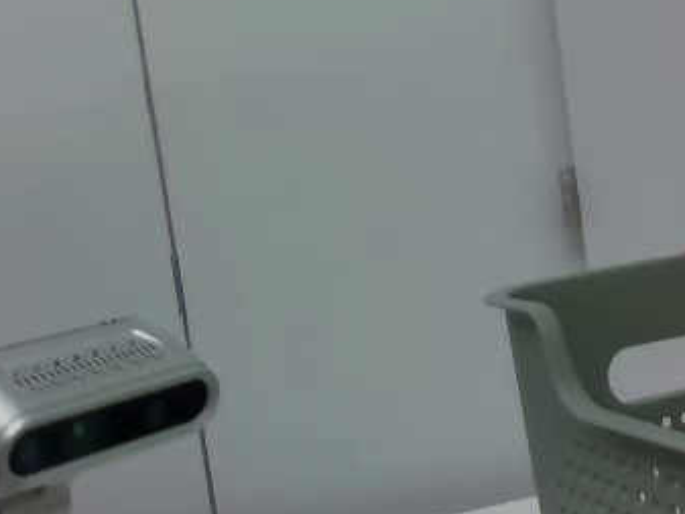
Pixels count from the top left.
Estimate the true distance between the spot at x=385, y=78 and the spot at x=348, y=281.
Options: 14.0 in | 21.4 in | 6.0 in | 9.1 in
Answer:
6.0 in
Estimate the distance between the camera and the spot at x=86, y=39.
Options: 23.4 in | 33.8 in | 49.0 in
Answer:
33.8 in
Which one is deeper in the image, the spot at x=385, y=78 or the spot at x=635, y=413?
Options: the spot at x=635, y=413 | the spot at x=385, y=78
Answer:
the spot at x=385, y=78
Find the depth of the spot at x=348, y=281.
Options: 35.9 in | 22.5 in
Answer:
35.9 in
